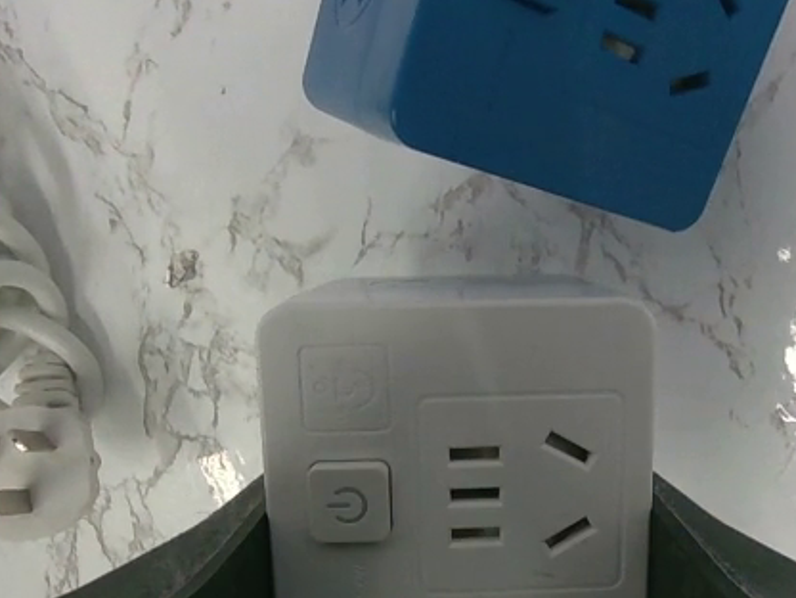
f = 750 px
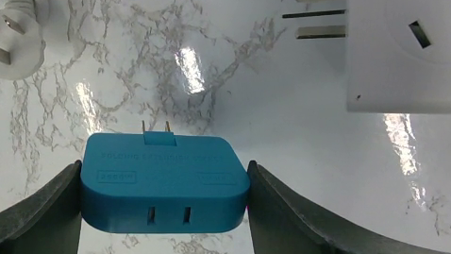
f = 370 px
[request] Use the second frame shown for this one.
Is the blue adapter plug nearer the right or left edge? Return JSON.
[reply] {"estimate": "left"}
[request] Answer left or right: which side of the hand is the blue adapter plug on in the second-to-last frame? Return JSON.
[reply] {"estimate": "right"}
